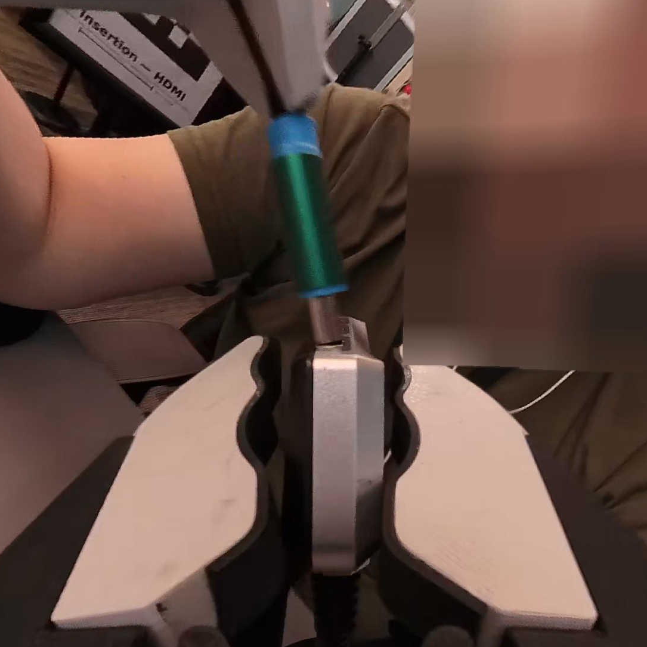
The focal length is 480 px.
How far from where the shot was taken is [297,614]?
0.287 m

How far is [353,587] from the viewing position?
89mm

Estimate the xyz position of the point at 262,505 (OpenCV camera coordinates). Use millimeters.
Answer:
(-10, 30, 75)

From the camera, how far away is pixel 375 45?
5.374 ft

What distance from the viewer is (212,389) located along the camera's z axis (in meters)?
0.106

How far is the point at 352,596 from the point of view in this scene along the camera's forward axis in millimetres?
89

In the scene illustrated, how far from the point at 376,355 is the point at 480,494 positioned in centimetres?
29.5

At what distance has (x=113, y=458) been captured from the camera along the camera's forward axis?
0.087m

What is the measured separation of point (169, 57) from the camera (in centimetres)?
71.1

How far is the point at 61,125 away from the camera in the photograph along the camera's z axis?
197.7 centimetres

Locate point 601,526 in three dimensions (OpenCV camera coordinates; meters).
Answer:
(0.043, 0.032, 0.070)

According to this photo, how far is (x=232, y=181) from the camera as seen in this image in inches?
13.05

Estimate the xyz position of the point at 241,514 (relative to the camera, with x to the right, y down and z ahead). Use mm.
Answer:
(-13, 31, 74)
